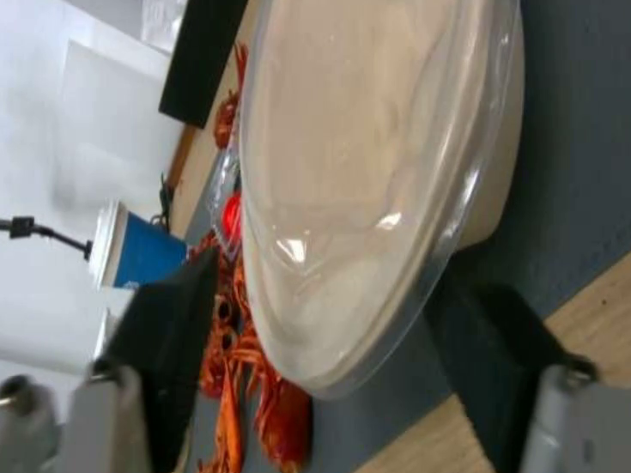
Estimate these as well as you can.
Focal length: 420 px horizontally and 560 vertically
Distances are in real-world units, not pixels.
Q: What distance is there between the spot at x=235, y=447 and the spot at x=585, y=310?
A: roughly 9.2 inches
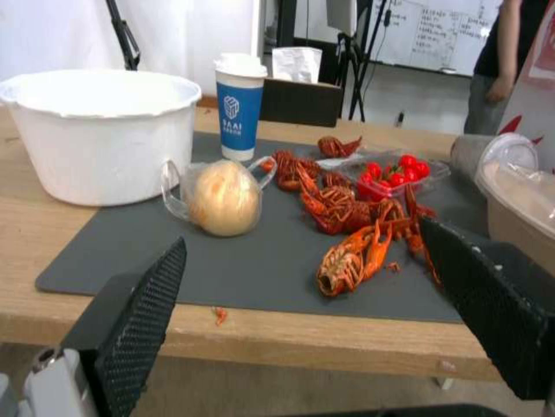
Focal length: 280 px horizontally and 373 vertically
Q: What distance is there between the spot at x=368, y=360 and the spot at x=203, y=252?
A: roughly 6.8 inches
